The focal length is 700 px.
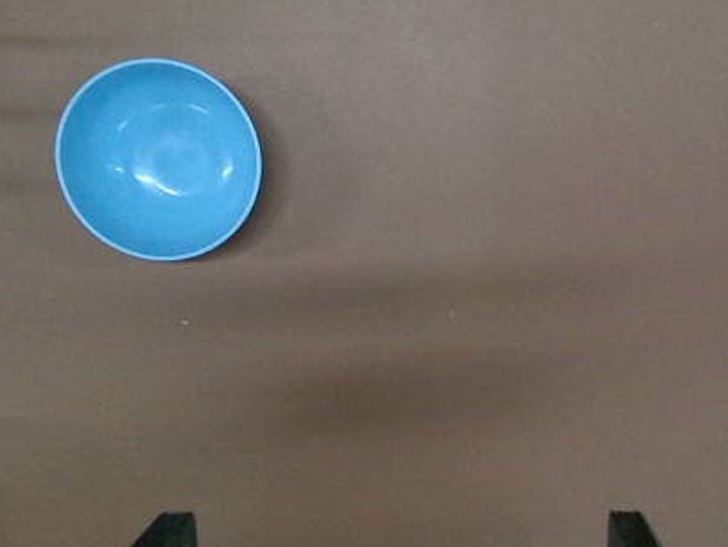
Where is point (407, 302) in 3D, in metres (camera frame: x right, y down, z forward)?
(0.035, 0.022, 0.545)

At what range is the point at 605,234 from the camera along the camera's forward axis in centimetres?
52.8

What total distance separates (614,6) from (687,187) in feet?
0.492

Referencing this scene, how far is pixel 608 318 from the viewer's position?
1.772ft

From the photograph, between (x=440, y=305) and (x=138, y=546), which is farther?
(x=440, y=305)

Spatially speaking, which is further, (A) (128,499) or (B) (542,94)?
(A) (128,499)

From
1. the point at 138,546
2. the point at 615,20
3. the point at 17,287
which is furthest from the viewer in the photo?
the point at 17,287

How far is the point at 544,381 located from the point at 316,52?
0.309m

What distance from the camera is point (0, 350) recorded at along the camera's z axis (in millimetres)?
565

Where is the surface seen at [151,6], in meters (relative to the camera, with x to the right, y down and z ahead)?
(-0.150, -0.191, 0.513)

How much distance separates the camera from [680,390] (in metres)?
0.549

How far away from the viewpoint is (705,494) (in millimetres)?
565

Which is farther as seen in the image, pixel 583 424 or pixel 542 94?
pixel 583 424

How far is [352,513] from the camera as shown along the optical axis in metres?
0.580

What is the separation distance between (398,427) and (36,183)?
0.330 m

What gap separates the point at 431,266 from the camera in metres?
0.539

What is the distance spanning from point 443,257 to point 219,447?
235mm

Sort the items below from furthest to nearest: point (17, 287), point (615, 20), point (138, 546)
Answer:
point (17, 287), point (615, 20), point (138, 546)

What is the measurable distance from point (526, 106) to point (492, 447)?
0.900 feet

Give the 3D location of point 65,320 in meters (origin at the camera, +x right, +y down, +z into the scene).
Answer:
(-0.225, 0.035, 0.559)

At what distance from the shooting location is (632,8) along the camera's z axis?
49.6cm

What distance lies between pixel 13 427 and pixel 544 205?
448 mm

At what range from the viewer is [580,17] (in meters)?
0.499
